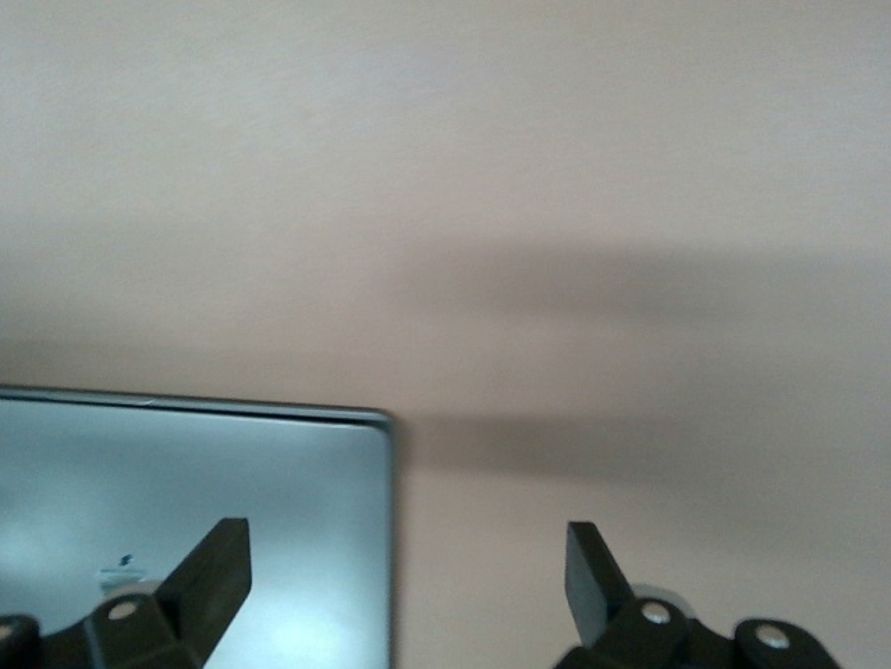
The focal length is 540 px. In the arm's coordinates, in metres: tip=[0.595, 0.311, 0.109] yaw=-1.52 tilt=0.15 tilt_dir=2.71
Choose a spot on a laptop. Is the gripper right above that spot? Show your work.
Laptop: at (116, 481)
Where the gripper would land: (440, 399)
Offset right in the picture ≈ -0.176 m
Offset up in the picture ≈ -0.046 m
Picture right, in the arm's axes = (cos(yaw), sin(yaw)) = (cos(-1.52), sin(-1.52)) = (0.051, -0.999)
Picture up, in the arm's axes = (-sin(yaw), cos(yaw)) = (0.999, 0.051)
Move = offset right × picture right + offset up × picture up = -0.176 × (0.051, -0.999) + (-0.046) × (0.999, 0.051) = (-0.055, 0.173) m
New position = tip + move = (0.595, 0.311) + (-0.055, 0.173) = (0.540, 0.484) m
Distance to move = √((-0.055)² + 0.173²) = 0.182 m
Lined up (within 0.02 m)? 0.182 ≥ 0.02, so no
